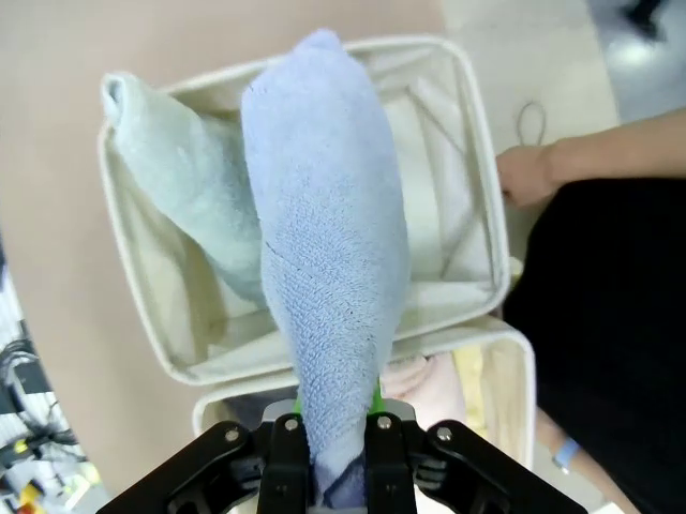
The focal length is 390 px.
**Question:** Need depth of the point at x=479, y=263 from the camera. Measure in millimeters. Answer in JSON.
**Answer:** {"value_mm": 322}

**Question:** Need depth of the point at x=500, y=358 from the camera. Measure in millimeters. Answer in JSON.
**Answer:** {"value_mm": 328}

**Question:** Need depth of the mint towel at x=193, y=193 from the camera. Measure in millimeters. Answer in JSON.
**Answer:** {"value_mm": 239}

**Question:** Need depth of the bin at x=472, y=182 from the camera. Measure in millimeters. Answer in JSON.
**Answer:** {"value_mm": 338}

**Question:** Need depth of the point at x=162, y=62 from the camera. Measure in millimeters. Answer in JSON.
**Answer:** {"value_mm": 347}

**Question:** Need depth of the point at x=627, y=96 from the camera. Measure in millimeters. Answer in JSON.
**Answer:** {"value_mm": 1248}

